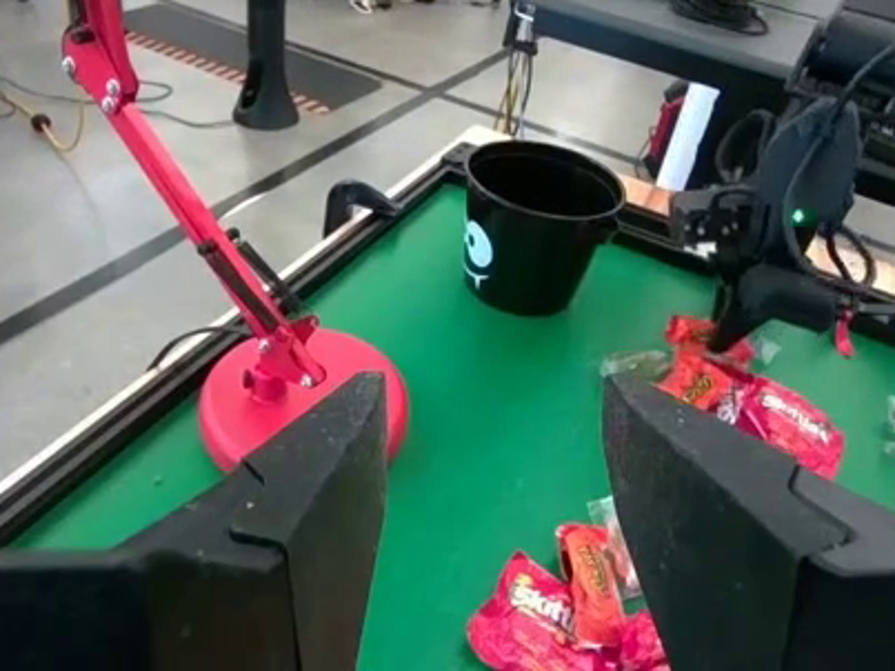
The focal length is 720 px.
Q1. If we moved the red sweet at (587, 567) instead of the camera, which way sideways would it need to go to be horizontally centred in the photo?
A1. left

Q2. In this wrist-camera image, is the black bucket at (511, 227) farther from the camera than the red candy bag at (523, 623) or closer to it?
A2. farther

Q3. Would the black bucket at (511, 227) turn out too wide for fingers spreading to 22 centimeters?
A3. no

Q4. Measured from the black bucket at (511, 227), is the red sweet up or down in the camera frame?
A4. down

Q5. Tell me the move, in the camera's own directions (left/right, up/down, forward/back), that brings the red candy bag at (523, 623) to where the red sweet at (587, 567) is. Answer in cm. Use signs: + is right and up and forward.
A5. [+4.2, +2.3, +2.4]

